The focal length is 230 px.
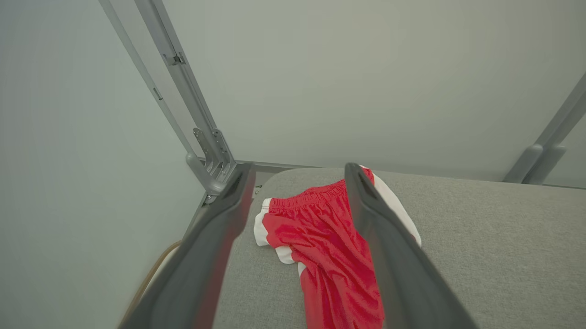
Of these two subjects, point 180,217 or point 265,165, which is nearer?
point 180,217

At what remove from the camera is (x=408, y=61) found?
51.2 cm

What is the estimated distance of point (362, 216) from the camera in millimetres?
81

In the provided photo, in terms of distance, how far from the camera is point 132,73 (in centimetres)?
49.6

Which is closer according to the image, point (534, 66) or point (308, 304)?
point (308, 304)

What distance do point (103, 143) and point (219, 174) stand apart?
444 mm

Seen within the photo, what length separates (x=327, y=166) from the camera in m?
0.80

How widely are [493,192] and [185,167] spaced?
0.73 metres

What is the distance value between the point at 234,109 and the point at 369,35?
0.45 m

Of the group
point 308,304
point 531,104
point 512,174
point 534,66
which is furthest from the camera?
point 512,174

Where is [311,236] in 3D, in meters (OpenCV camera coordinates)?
(0.027, 0.109, 0.303)

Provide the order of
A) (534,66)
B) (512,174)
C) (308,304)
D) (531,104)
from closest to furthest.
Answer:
(308,304)
(534,66)
(531,104)
(512,174)

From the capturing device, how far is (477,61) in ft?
1.56

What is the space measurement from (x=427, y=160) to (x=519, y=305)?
0.51 m

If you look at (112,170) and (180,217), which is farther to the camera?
(180,217)

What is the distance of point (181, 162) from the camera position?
2.201 feet

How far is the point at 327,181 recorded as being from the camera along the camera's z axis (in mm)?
418

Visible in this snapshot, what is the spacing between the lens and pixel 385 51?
1.674 feet

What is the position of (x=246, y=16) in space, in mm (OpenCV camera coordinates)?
(-106, -333, 527)

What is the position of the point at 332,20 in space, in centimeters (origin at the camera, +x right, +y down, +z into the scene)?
(9.0, -30.1, 49.3)

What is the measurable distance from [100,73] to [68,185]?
220 mm

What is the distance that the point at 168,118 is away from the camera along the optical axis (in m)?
0.61

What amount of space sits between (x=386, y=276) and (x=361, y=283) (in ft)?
0.66
